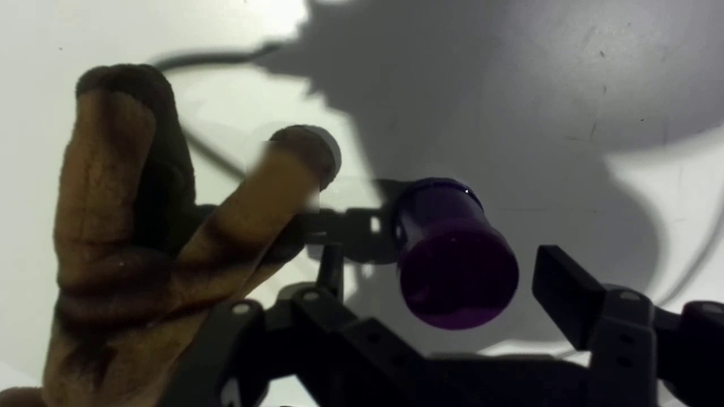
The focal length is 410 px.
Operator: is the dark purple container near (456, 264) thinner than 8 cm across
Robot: Yes.
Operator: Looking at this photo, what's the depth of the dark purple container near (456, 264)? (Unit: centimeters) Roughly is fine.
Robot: 15
